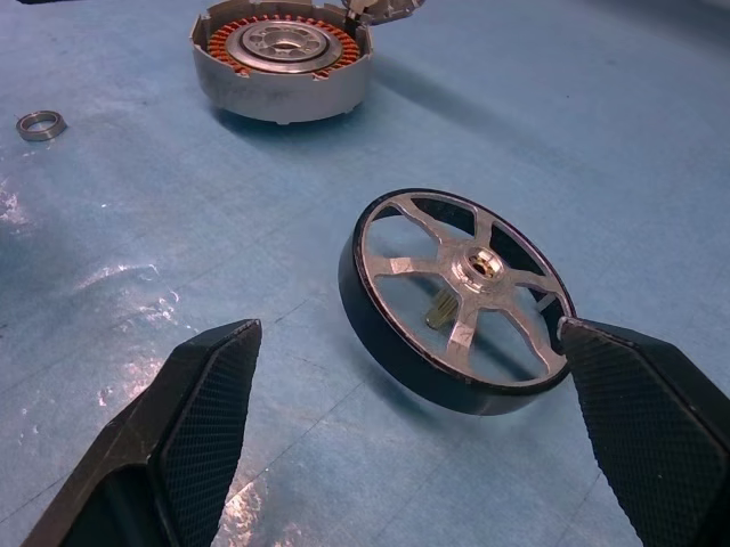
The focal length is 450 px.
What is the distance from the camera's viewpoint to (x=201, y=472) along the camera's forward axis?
70 mm

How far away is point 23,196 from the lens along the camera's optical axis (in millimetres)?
206

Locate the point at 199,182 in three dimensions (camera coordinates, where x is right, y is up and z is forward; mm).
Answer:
(-80, 46, 222)

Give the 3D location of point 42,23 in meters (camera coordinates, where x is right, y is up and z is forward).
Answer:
(-0.223, 0.177, 0.310)

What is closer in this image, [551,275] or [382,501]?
[382,501]

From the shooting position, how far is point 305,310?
18.2cm

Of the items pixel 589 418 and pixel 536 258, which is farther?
pixel 536 258

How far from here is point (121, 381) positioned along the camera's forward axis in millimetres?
154

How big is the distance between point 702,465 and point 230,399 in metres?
0.075

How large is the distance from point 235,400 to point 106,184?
0.175 metres

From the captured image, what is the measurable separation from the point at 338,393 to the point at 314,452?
22mm

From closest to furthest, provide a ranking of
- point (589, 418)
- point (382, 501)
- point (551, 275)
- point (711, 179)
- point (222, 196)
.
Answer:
point (589, 418) → point (382, 501) → point (551, 275) → point (222, 196) → point (711, 179)

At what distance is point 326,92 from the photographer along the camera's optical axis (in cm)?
24.1

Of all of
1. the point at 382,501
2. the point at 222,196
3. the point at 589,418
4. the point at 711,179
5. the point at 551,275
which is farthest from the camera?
the point at 711,179

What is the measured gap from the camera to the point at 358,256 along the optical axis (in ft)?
0.483

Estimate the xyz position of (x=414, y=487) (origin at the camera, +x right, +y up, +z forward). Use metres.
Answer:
(0.017, -0.069, 0.144)

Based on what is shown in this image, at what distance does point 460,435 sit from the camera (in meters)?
0.155

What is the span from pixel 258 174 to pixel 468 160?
0.404 feet

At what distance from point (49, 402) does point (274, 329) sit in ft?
0.256

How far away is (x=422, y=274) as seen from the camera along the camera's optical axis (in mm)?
151

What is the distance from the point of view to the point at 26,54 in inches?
11.17

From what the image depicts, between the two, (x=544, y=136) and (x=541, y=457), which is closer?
(x=541, y=457)

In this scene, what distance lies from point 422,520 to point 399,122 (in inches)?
8.67
